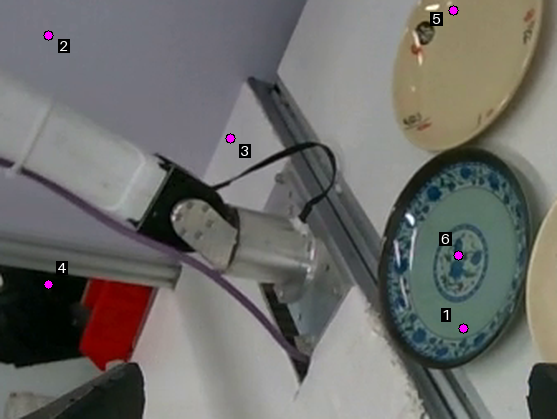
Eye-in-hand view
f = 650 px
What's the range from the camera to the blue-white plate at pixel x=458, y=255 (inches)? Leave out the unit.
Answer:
17.1
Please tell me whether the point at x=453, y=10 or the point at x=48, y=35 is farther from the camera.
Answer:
point at x=48, y=35
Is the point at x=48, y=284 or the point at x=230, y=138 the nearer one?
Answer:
point at x=230, y=138
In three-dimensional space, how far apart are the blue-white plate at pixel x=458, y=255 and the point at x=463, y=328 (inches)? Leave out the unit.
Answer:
2.0
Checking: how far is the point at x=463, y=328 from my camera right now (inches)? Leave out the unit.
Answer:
16.3
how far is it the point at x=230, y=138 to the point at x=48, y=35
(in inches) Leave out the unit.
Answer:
9.2
